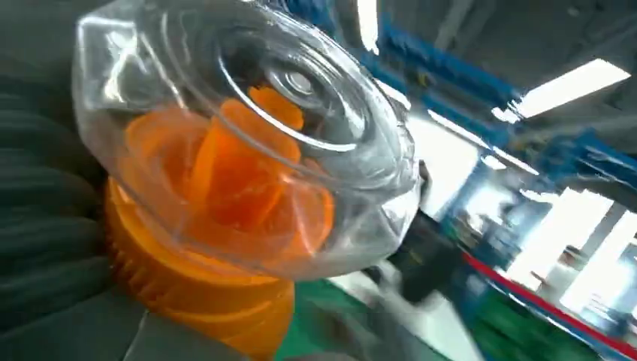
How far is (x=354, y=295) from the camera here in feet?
2.58
